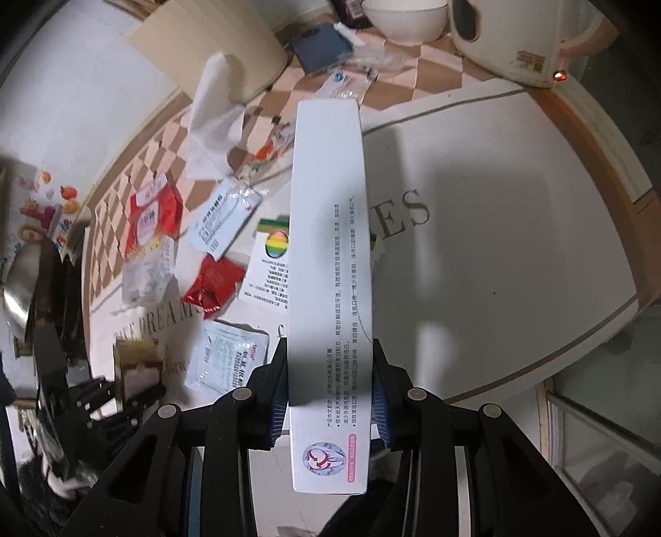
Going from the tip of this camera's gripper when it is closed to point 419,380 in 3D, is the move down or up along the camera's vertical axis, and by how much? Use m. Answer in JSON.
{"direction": "down", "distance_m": 0.030}

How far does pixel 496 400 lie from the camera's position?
133 mm

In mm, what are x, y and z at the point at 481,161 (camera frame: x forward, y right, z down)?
(158, 118, -94)

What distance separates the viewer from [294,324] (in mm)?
104

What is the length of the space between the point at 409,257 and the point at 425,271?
0.015 metres

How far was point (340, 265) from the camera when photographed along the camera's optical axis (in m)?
0.107

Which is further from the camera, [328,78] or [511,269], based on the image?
[328,78]

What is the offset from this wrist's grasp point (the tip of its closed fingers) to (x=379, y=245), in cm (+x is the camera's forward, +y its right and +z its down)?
(4.9, 3.4, -6.2)

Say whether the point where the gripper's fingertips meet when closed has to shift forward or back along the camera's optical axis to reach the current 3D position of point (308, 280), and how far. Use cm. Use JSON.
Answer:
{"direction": "back", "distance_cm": 2.2}

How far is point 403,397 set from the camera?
0.076 metres

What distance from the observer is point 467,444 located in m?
0.062

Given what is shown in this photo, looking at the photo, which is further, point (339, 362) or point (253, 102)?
point (253, 102)

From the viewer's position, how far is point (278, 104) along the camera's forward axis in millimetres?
245

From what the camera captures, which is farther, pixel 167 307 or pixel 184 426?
pixel 167 307

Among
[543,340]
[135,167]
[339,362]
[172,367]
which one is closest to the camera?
[339,362]

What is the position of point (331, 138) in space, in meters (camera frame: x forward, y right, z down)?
(0.118, 0.001, -0.075)

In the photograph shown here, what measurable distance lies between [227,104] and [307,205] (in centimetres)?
26.3

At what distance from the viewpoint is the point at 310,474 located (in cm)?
9.0

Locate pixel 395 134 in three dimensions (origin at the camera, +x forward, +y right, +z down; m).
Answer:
(0.186, 0.056, -0.125)

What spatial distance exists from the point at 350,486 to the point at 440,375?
0.095m

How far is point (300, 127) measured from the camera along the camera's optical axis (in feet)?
0.396

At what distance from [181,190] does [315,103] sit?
9.63 inches

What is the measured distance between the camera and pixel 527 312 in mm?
136

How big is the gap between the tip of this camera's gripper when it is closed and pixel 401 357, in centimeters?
5.9

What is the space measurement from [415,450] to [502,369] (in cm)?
12.3

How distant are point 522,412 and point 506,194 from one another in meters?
0.160

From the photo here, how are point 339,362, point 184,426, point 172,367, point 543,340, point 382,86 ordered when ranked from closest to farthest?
point 184,426 < point 339,362 < point 543,340 < point 382,86 < point 172,367
